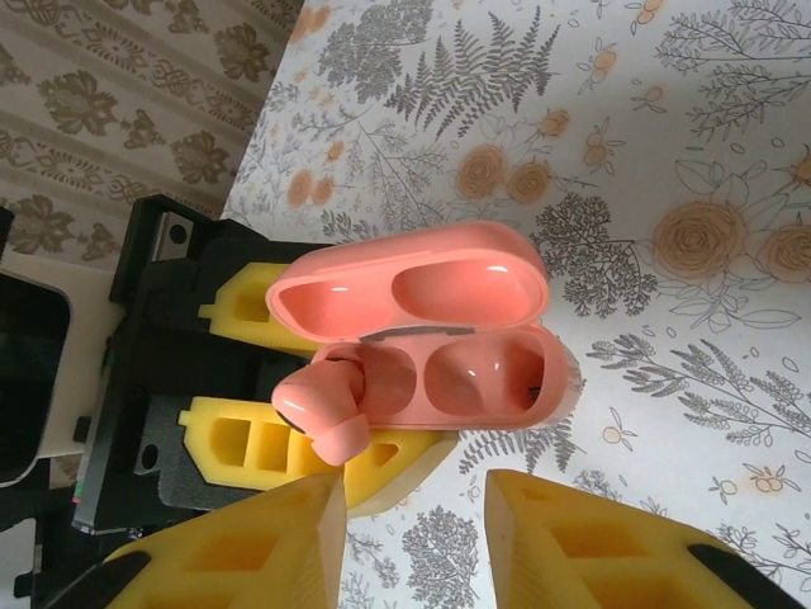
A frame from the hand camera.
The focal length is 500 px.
<question>Does the gripper's current heading miss the earbud by a distance exceeding 0.01 m? Return JSON.</question>
<answer>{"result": true}</answer>
<question>Does a forward move of 0.011 m leave the gripper's fingertips short of the salmon-pink charging case @ x=423, y=316? Return JSON.</question>
<answer>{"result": true}</answer>
<question>Keeping the lid where it is, which way must the earbud be moved to reach it, right or left? Return JSON.</question>
<answer>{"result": "right"}</answer>
